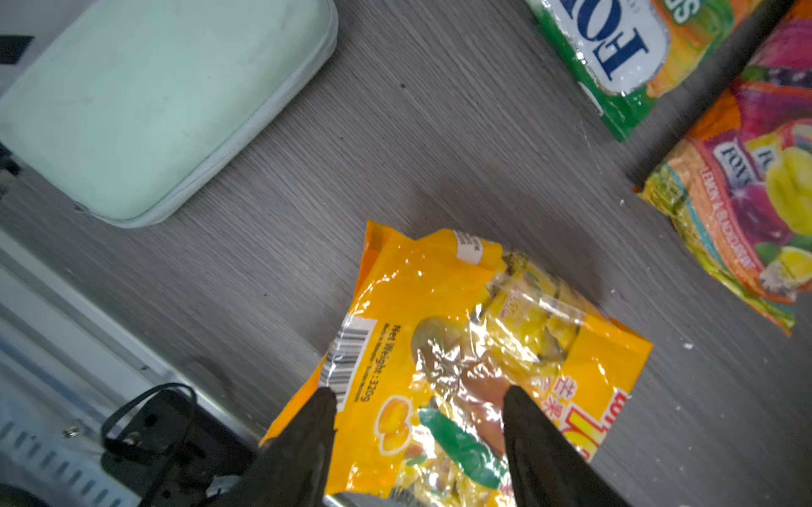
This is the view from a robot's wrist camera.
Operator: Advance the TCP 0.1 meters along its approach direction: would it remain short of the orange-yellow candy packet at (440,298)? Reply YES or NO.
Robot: NO.
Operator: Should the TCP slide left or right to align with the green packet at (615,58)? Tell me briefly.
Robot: Right, no doubt.
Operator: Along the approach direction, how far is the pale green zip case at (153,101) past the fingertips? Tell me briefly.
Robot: 0.091 meters.
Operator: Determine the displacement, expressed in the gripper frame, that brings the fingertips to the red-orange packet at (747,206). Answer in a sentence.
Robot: Go 0.194 meters to the right, 0.032 meters up and 0.093 meters forward.
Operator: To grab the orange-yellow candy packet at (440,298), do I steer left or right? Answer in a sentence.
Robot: It's right for the orange-yellow candy packet at (440,298).
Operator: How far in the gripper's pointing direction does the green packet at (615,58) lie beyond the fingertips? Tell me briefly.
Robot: 0.116 meters ahead.
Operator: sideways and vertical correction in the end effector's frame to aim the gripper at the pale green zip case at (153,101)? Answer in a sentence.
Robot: The sideways and vertical offset from the gripper's axis to the pale green zip case at (153,101) is 0.127 meters to the left and 0.084 meters up.
